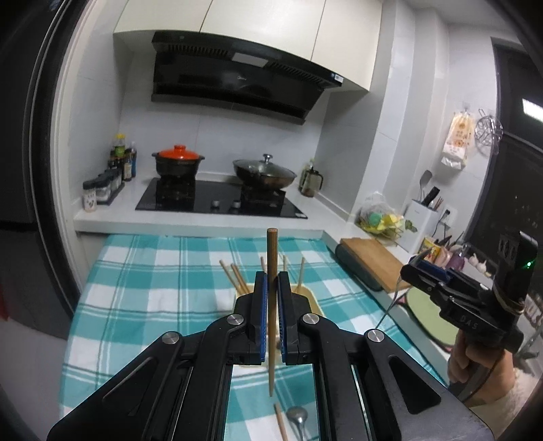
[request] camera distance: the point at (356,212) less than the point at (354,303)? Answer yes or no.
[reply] no
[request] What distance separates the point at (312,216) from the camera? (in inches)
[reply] roughly 40.0 inches
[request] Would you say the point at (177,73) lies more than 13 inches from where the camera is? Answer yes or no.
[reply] yes
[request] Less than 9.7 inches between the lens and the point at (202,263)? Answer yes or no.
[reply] no
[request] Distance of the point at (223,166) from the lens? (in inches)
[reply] roughly 47.5 inches
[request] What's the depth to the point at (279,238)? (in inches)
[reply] roughly 32.5 inches
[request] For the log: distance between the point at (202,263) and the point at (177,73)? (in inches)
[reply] roughly 33.9 inches
